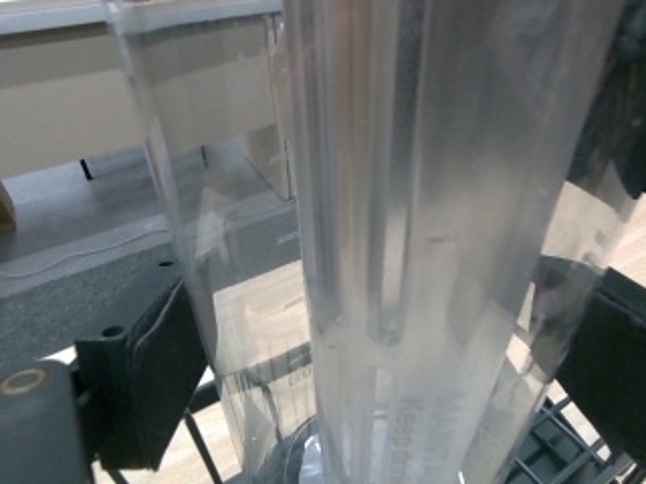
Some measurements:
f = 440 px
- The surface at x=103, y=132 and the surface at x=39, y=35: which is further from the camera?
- That would be the surface at x=103, y=132.
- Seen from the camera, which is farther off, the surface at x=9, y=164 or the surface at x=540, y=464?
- The surface at x=9, y=164 sits farther back.
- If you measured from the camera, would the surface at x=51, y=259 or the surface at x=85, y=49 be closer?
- The closer one is the surface at x=85, y=49.
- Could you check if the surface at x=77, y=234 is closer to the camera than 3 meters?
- Yep.
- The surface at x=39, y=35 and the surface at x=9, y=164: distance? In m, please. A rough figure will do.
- ~0.4 meters
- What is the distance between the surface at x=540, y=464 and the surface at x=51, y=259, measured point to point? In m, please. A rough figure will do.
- Looks like 1.6 meters.
